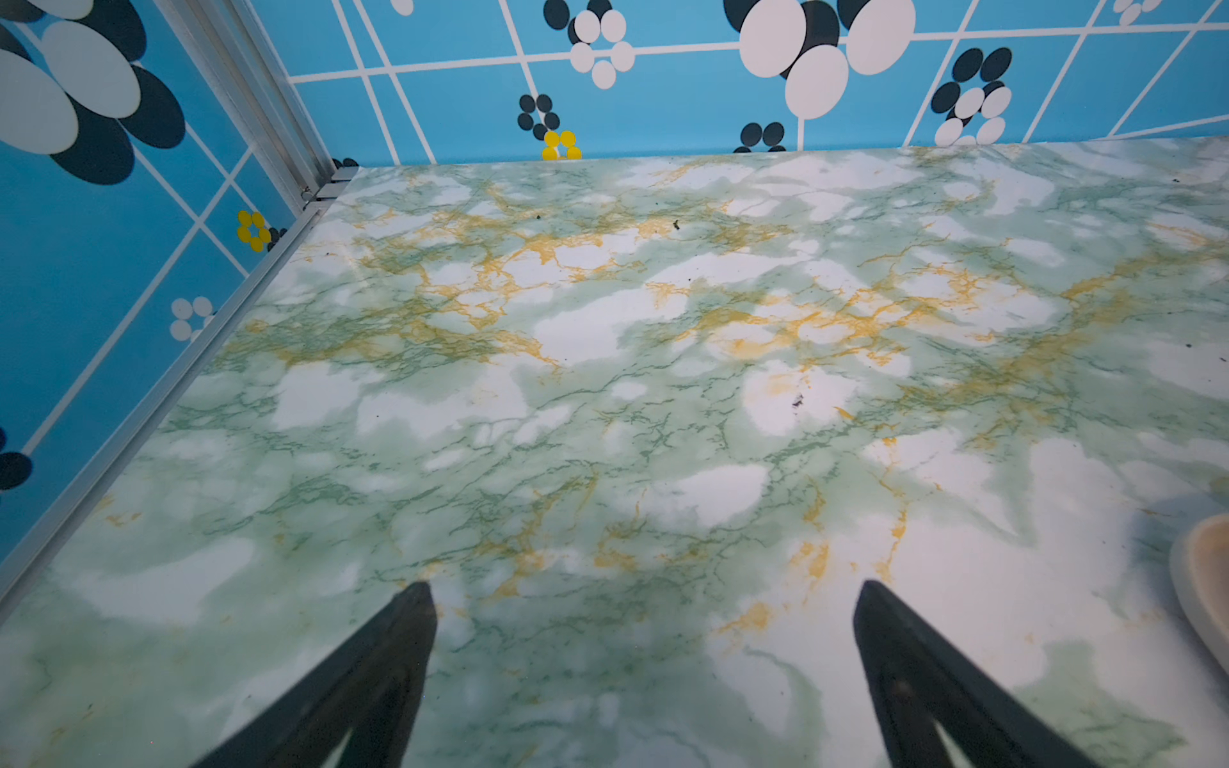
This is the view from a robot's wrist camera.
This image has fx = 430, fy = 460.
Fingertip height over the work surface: 7.2 centimetres
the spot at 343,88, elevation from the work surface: 4.5 centimetres
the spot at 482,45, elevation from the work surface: 7.0 centimetres
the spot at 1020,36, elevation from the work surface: 6.4 centimetres
